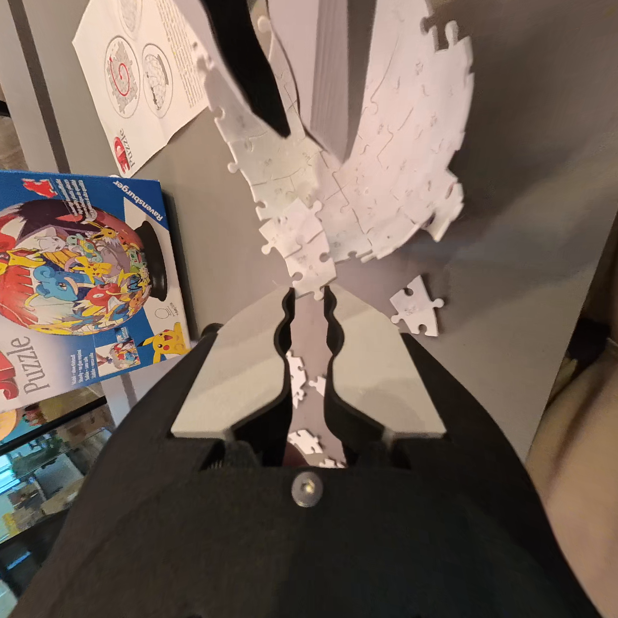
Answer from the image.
<question>Find the depth of the instruction sheet at (140,77).</question>
<answer>approximately 24.6 cm</answer>
<question>How far back from the lens is pixel (574,532)?</question>
<answer>approximately 16.0 cm</answer>
<question>Camera distance of the shell at (401,150)?</question>
<answer>approximately 12.4 cm</answer>
<question>I'd like the distance from the camera to pixel (89,42).</question>
<answer>approximately 27.0 cm</answer>
<question>How far away from the viewer does pixel (453,41) sit?</question>
<answer>approximately 9.7 cm</answer>
<question>Tell me if the blue puzzle box at (77,267) is beyond 10 cm from the camera. (Y/N)</question>
<answer>Y</answer>
<question>What's the as-the-crow-flies distance from pixel (109,17) to the blue puzzle box at (77,267)?</question>
<answer>approximately 23.8 cm</answer>
<question>How far would I have to move to get from the shell at (401,150) to pixel (551,174) in a straight line?</question>
<answer>approximately 7.0 cm</answer>
